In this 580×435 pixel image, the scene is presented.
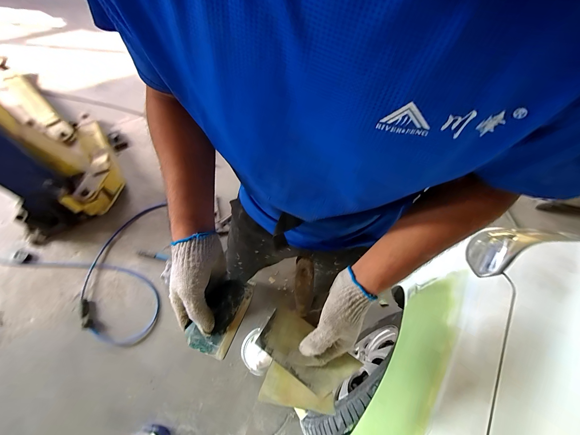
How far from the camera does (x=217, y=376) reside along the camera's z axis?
42.04 inches

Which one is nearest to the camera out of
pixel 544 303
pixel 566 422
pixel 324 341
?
pixel 324 341

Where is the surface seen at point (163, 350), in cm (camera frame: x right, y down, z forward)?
(-56.5, 59.1, 109.9)

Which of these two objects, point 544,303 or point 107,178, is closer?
point 544,303

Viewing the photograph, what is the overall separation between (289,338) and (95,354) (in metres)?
1.157

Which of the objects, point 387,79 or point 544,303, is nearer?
point 387,79

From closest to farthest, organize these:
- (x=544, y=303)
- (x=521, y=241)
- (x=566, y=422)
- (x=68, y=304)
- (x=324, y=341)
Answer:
(x=324, y=341)
(x=566, y=422)
(x=544, y=303)
(x=521, y=241)
(x=68, y=304)

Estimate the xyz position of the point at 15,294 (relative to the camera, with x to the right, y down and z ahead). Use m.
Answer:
(-1.271, 0.358, 1.141)

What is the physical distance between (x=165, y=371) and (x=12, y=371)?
671mm

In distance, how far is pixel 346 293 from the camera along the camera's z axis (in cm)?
31.9

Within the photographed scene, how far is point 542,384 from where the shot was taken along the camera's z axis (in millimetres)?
412

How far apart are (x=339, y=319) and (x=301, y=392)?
0.140 metres

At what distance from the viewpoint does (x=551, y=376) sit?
1.360ft

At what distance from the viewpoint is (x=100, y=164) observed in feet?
4.025

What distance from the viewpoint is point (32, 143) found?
1.051m

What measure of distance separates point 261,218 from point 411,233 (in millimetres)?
289

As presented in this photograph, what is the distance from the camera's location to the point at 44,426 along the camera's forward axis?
91.4 cm

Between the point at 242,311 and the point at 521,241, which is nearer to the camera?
the point at 242,311

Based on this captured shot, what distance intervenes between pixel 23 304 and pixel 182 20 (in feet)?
5.189

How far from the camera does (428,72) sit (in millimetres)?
145

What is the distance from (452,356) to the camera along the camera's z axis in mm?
484

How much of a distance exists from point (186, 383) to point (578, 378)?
118.9cm

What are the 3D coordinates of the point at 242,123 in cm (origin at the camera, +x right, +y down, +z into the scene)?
(-4.5, -9.0, 23.5)
